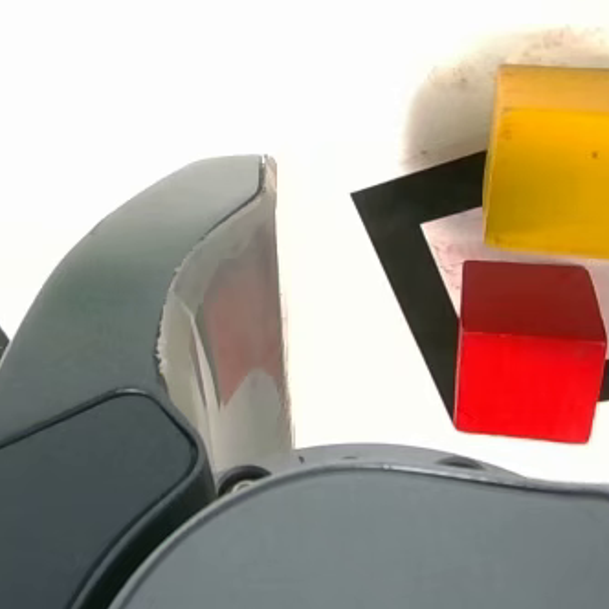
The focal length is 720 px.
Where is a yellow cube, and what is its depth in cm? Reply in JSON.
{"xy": [580, 145], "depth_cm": 17.7}
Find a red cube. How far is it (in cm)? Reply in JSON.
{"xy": [531, 356], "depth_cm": 20.7}
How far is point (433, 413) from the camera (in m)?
0.279
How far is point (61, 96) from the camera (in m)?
0.252
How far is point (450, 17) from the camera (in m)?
0.207
